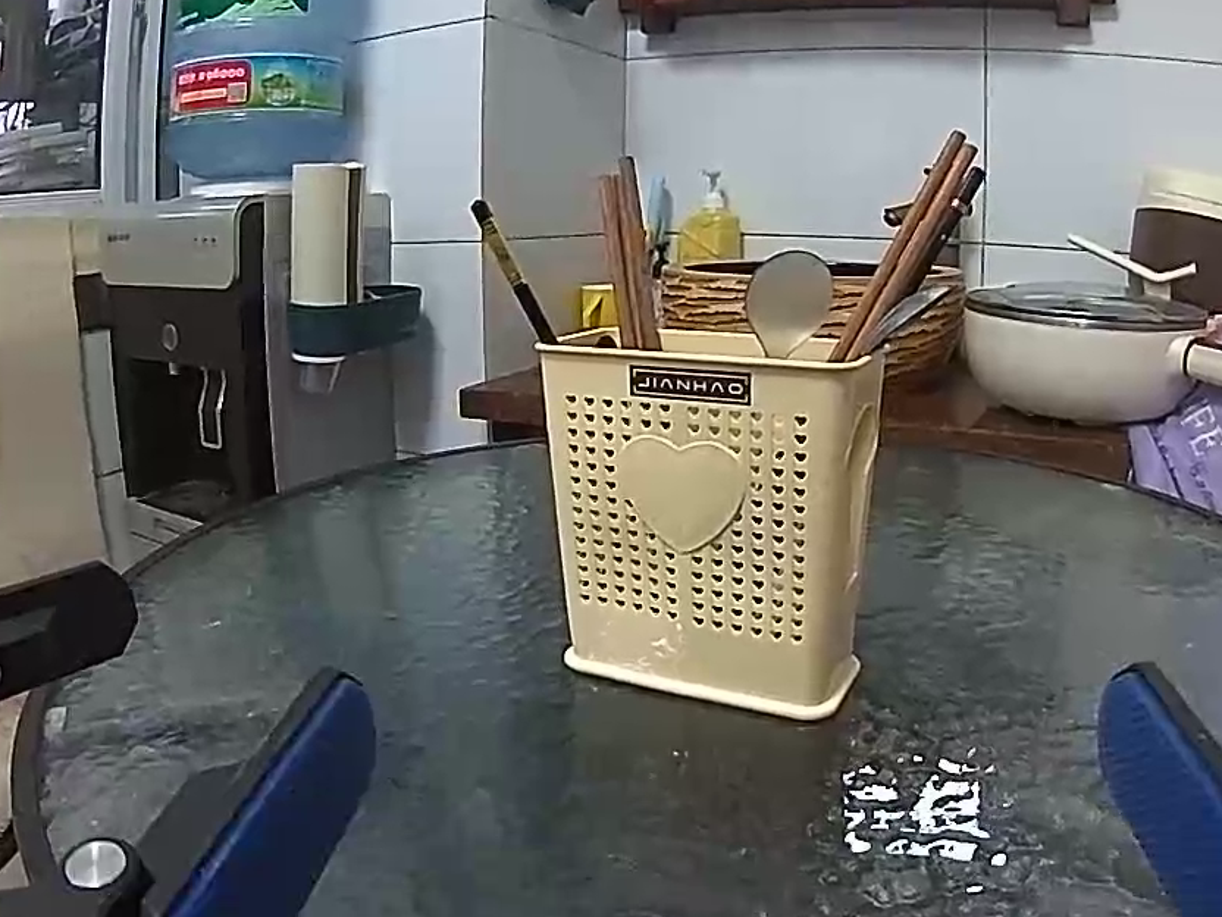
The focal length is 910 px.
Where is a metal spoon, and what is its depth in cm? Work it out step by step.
Pixel: (786, 306)
Endpoints: (752, 329), (825, 265)
Apparent span = √((825 − 752)² + (329 − 265)²) = 97 px
Physical span ≈ 4.0 cm
Distance from the camera = focal length × physical span / apparent span = 910 × 4.0 / 97 = 37.5 cm
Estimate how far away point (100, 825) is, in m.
0.256
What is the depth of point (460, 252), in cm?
115.0
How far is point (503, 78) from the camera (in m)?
1.133
